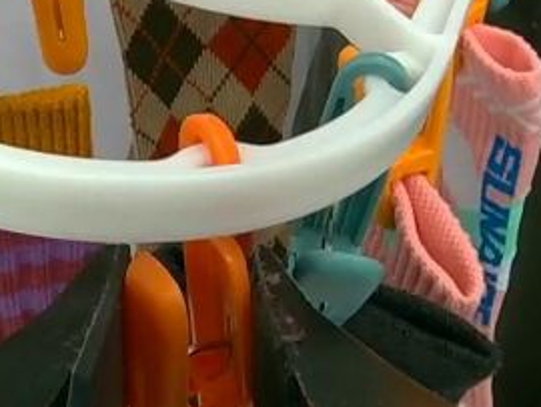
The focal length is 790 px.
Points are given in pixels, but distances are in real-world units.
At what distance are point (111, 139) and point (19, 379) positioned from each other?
0.597 m

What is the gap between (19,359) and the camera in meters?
0.090

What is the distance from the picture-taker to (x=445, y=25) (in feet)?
0.493

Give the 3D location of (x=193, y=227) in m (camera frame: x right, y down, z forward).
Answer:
(-0.011, 0.003, 0.114)

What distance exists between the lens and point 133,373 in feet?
0.419

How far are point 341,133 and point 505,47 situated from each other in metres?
0.152

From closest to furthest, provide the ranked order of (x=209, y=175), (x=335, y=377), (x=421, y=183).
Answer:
(x=335, y=377), (x=209, y=175), (x=421, y=183)

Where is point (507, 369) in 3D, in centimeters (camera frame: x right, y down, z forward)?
(13.9, 9.8, 48.6)

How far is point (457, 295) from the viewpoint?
191 mm

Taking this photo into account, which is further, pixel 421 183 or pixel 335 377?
pixel 421 183

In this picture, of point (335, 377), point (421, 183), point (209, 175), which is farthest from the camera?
point (421, 183)

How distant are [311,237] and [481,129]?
0.129 meters

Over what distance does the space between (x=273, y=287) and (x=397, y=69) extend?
0.044m

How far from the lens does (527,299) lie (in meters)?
0.455

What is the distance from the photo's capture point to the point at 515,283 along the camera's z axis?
18.04 inches

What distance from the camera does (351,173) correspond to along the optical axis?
12.4cm

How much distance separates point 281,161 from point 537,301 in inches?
14.49

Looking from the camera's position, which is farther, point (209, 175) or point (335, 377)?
point (209, 175)

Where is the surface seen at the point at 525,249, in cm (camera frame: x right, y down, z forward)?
(13.8, 2.4, 44.5)

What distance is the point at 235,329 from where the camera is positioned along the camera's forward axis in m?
0.130

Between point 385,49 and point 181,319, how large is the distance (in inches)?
2.51

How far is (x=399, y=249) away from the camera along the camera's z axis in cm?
20.0
